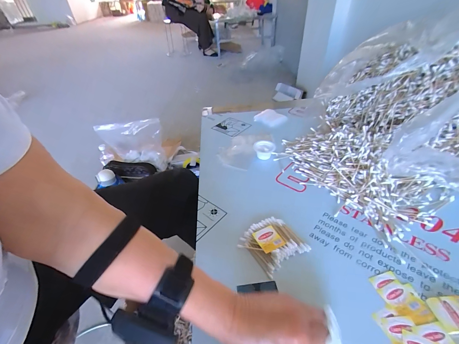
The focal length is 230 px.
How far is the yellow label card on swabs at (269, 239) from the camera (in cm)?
38.2
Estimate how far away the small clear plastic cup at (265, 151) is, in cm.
58.2
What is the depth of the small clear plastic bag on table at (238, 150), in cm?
61.0
